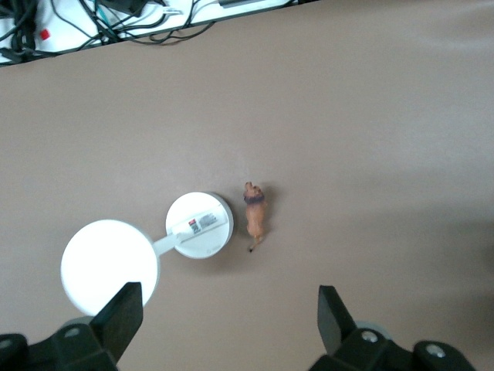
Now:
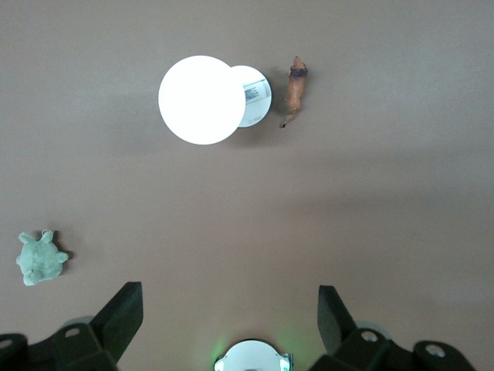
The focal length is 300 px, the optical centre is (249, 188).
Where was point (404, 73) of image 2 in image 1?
[386, 179]
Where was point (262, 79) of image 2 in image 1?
[218, 204]
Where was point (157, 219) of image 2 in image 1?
[125, 359]
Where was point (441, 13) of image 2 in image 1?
[417, 109]
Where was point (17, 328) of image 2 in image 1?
out of view
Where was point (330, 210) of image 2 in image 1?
[322, 347]
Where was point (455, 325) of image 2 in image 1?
out of view
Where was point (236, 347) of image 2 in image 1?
out of view
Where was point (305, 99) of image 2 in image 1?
[271, 219]
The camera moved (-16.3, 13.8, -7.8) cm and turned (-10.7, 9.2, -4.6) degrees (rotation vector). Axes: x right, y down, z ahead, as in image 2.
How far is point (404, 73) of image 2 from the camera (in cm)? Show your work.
Match in image 1: (386, 179)
Lens distortion: small
Corrected for the turn = (386, 179) rotated by (10.7, -9.2, 4.6) degrees = (336, 133)
Shift in x = 336 - 404 = -68 px
Pixels from centre = 336 - 249 = 87 px
Depth = (focal length * move right - pixels from centre * move ahead) / shift = (300 * (-16.3) - 87 * (-7.8)) / (-68) = (-4890 - (-678.6)) / (-68) = -4211.4 / (-68) = 61.9 cm
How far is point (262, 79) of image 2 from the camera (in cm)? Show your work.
Match in image 1: (218, 204)
Lens distortion: small
Corrected for the turn = (218, 204) rotated by (10.7, -9.2, 4.6) degrees = (169, 143)
Shift in x = 169 - 262 = -93 px
Pixels from centre = 169 - 249 = -80 px
Depth = (focal length * move right - pixels from centre * move ahead) / shift = (300 * (-16.3) - (-80) * (-7.8)) / (-93) = (-4890 - 624) / (-93) = -5514 / (-93) = 59.3 cm
